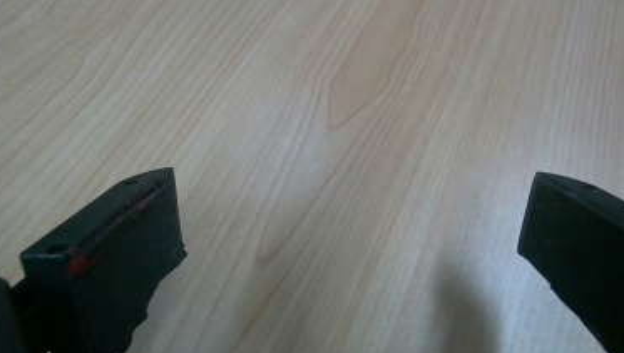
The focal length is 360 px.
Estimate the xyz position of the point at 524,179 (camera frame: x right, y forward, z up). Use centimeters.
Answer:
(7.7, 13.0, -0.1)

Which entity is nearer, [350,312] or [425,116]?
[350,312]

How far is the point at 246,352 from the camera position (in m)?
0.110

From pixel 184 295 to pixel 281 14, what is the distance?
14.0 centimetres

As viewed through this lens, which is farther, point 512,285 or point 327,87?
point 327,87

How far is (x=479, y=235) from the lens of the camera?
0.121 m

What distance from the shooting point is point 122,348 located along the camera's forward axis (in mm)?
71

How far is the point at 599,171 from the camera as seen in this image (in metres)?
0.129

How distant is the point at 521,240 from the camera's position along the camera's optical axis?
91mm

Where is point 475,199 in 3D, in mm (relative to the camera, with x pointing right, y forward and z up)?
(58, 127, -8)

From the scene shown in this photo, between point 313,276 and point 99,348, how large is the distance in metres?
0.067

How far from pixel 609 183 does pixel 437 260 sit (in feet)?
0.228

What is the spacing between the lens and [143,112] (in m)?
0.160

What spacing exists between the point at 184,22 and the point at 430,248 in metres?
0.162

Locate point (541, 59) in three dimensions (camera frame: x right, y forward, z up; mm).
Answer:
(100, 156, 51)

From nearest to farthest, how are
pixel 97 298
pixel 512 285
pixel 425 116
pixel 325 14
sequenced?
pixel 97 298 → pixel 512 285 → pixel 425 116 → pixel 325 14

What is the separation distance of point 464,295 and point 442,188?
37 millimetres

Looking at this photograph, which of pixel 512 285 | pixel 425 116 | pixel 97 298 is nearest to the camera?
pixel 97 298

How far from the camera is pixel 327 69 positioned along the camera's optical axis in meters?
0.163

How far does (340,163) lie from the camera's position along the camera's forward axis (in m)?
0.139

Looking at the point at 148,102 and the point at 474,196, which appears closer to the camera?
the point at 474,196

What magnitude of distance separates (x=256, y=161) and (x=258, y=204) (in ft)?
0.061

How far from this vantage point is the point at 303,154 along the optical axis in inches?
5.60
